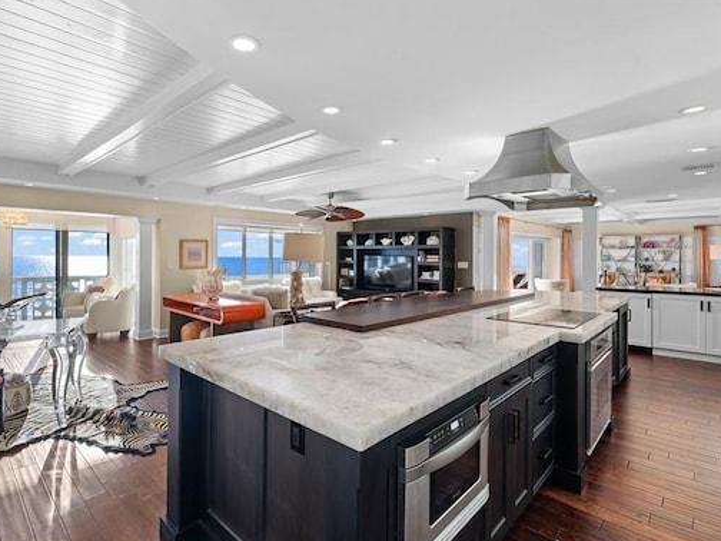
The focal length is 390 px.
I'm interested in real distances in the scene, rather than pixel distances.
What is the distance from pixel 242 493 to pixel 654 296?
5.95 meters

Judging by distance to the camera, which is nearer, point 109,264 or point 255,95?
point 255,95

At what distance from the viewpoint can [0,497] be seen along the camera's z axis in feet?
6.39

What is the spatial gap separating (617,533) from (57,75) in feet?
13.0

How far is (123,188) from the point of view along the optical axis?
5.08 m

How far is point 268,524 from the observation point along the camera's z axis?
1377 mm

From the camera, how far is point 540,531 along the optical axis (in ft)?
6.54

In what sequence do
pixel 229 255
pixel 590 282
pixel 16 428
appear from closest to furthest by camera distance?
pixel 16 428
pixel 590 282
pixel 229 255

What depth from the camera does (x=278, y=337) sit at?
2032mm

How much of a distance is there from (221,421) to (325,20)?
1.65 m

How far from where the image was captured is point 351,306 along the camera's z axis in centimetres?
303

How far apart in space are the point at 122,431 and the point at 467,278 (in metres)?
6.67

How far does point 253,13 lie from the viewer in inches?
54.9

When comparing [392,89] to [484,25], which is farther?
[392,89]

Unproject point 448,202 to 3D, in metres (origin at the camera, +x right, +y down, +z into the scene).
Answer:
(1.49, -1.20, 6.96)

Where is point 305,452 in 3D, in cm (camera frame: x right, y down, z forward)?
(-18, 58, 124)

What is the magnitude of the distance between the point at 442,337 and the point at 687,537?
142 cm

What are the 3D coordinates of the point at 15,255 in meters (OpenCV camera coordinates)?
(-6.32, -0.28, 6.51)

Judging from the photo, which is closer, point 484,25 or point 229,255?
point 484,25

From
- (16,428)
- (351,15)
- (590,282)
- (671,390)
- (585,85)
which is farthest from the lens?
(590,282)

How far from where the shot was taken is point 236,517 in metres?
1.53

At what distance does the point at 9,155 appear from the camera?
3919 millimetres

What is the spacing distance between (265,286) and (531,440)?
18.8ft
